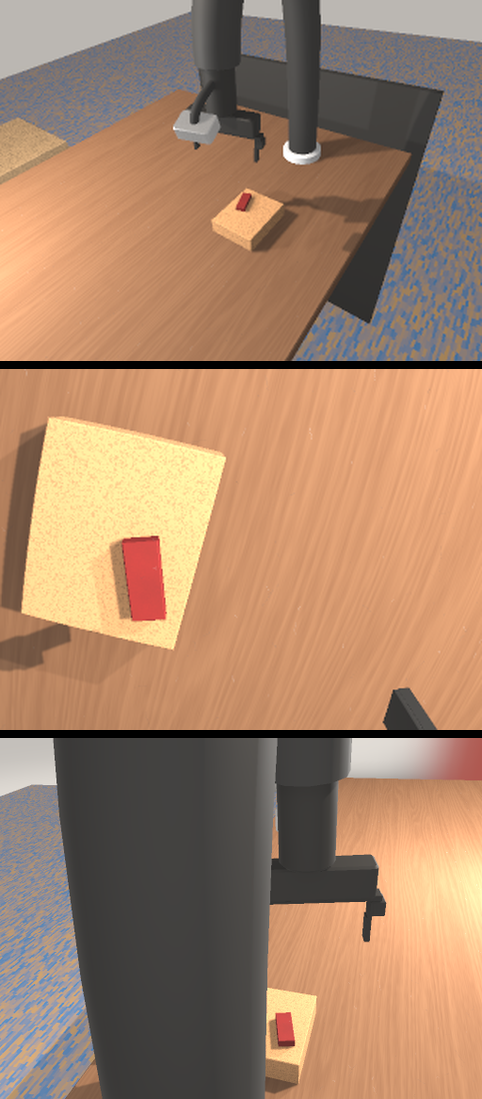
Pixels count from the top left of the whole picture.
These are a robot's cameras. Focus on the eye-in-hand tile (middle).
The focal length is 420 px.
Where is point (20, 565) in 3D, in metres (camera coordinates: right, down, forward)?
(-0.135, 0.010, 0.233)

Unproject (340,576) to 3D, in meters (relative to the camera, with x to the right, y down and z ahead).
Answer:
(0.064, 0.017, 0.263)

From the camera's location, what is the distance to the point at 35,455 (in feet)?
0.702

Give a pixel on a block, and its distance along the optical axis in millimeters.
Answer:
(144, 578), 204 millimeters

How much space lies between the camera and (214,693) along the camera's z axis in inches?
11.00

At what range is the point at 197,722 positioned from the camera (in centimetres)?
28.6

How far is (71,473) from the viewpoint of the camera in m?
0.192

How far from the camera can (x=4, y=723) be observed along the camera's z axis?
0.884 ft

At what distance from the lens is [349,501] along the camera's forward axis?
24.8 cm

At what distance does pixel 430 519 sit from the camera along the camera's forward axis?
0.259 m

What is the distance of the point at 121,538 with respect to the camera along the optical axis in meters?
0.206

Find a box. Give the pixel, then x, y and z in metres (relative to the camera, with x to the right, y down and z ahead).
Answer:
[107, 509], at (-0.066, -0.020, 0.200)

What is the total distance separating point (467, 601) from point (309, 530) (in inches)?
5.63
